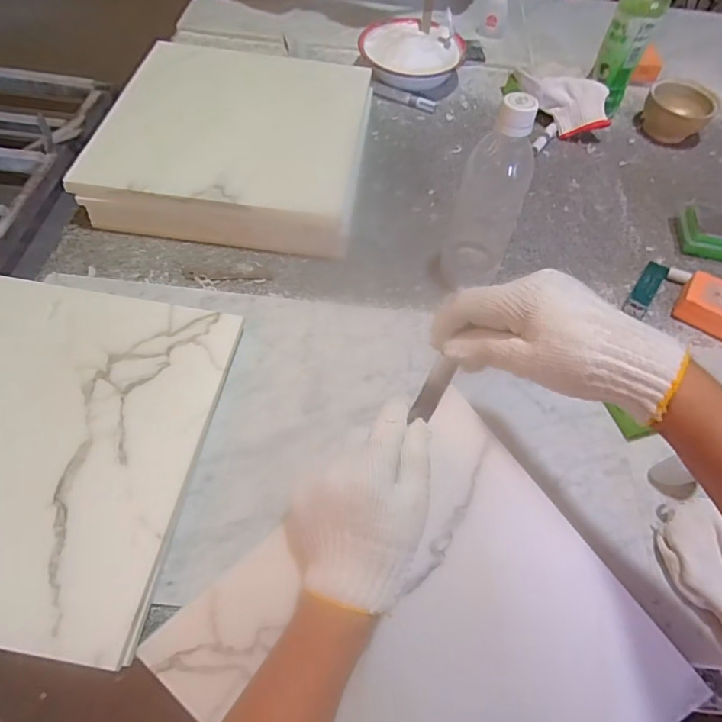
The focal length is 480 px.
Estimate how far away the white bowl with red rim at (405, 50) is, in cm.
75.8
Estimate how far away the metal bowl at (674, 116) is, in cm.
72.9
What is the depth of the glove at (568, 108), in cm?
71.0
